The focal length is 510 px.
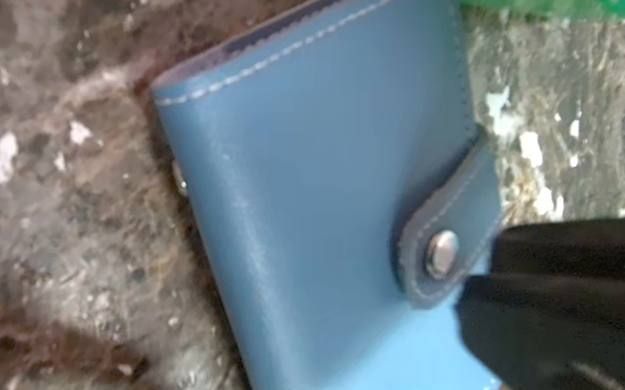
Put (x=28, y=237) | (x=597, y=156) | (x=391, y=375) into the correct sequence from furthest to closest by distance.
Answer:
(x=597, y=156) > (x=391, y=375) > (x=28, y=237)

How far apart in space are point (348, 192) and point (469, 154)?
39mm

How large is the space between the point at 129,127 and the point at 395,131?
0.172 feet

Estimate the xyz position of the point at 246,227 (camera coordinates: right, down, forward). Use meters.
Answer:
(-0.012, 0.005, 0.085)

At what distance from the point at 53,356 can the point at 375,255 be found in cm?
6.4

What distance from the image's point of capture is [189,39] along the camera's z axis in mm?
92

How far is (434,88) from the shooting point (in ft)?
0.38

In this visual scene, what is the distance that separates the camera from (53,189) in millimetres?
77

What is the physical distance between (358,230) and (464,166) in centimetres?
3.3

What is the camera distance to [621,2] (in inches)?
4.33

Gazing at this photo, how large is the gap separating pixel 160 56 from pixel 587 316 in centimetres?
7.7

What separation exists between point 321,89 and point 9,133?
0.174ft

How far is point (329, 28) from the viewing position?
93 millimetres

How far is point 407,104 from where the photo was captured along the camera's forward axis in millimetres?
110

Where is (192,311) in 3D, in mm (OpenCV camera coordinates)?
(-24, 22, 100)

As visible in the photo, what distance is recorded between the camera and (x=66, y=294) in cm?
8.1

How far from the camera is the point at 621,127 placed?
0.23 metres

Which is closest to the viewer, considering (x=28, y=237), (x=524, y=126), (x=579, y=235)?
(x=28, y=237)

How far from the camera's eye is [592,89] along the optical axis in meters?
0.21

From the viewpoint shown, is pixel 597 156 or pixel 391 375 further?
pixel 597 156

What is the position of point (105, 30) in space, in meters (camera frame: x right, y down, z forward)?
(-0.035, -0.026, 0.080)

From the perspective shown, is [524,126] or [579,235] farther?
[524,126]

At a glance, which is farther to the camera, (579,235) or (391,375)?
(391,375)
